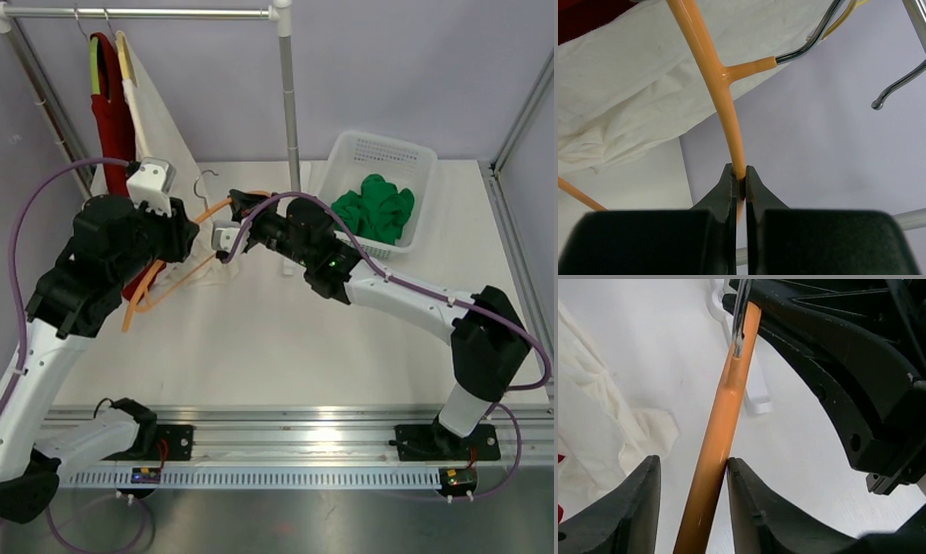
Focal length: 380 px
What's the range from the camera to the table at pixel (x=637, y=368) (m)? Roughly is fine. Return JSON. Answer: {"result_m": 0.53}
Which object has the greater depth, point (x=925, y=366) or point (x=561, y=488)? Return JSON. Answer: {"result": "point (x=561, y=488)"}
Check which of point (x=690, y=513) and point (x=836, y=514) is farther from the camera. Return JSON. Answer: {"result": "point (x=836, y=514)"}
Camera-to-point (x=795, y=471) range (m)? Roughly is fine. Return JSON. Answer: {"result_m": 0.52}
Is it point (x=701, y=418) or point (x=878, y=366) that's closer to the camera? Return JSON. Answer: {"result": "point (x=878, y=366)"}
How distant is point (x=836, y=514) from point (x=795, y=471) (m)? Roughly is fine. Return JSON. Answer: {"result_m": 0.08}
